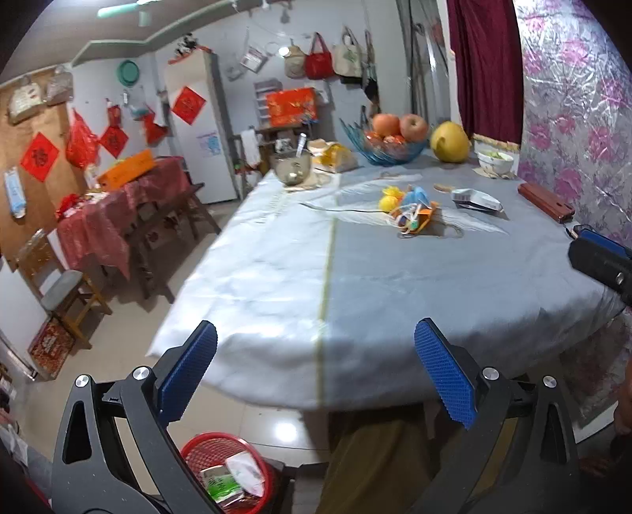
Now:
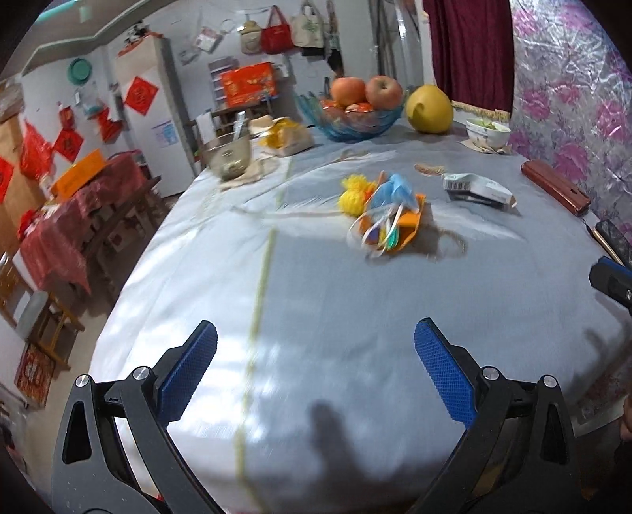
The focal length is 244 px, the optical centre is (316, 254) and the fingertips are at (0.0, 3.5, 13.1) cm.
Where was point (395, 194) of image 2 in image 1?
[417, 198]
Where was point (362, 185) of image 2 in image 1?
[396, 193]
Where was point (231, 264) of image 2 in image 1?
[306, 236]
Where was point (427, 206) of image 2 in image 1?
[439, 210]
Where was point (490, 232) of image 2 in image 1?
[482, 227]
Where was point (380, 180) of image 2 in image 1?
[408, 190]
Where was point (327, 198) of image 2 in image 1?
[371, 202]
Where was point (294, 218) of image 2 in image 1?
[348, 212]
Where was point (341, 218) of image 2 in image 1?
[382, 213]
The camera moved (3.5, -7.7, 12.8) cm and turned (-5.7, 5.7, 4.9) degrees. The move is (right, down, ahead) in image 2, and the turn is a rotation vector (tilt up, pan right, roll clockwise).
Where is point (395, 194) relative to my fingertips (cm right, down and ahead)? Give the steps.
Same point in image 1: (417, 198)
Lens distortion: too large to triangulate
Depth ~ 22.5 cm
Right of the camera ~ 7.7 cm
Down from the camera ~ -5.8 cm
Offset = (right, down, depth) - fingertips = (7.7, -5.8, 22.5) - (0.0, 3.5, 13.1) = (7.7, -9.3, 9.4) cm
Would the fingertips close on that exact spot? no
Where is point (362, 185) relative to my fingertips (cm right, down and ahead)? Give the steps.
Same point in image 1: (396, 193)
Lens distortion: too large to triangulate
Depth ~ 27.1 cm
Right of the camera ~ 5.3 cm
Down from the camera ~ -8.0 cm
Offset = (right, down, depth) - fingertips = (5.3, -8.0, 27.1) - (0.0, 3.5, 13.1) = (5.3, -11.5, 14.0) cm
Would the fingertips close on that exact spot? no
